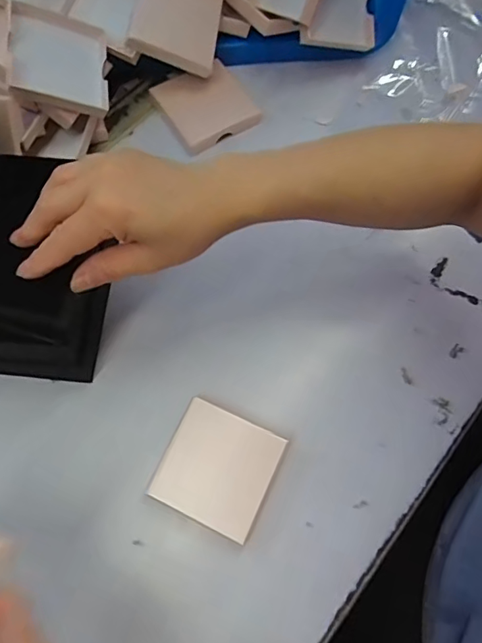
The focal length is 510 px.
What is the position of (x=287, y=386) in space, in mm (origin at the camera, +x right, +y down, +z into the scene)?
(37, 51, 417)

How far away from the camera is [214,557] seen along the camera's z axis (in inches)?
14.83

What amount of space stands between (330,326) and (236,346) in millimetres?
83

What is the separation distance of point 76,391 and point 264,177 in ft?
0.739

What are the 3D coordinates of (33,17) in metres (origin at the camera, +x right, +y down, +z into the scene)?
(-0.169, -0.249, 0.402)

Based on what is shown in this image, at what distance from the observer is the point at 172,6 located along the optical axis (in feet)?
1.477

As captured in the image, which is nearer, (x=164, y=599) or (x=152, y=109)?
(x=164, y=599)

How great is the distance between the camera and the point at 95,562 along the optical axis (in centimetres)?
36.6

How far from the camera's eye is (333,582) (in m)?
0.372

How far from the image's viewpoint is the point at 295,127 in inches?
19.43

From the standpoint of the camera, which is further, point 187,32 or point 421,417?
point 187,32

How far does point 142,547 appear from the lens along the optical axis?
37.5 cm

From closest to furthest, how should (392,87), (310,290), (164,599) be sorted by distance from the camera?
(164,599), (310,290), (392,87)

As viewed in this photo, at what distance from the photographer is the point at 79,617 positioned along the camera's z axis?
1.158ft

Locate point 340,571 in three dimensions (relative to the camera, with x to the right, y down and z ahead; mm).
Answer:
(70, 175, 374)

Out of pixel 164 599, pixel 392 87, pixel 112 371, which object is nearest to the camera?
pixel 164 599

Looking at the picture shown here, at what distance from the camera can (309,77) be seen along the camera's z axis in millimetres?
497

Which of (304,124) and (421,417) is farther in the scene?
(304,124)

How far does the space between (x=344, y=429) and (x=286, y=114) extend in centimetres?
29.9

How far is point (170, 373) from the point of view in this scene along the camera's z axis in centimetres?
41.4

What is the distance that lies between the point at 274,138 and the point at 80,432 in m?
0.319

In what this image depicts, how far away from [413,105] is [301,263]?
0.214 m

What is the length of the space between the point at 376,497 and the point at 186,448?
146 millimetres
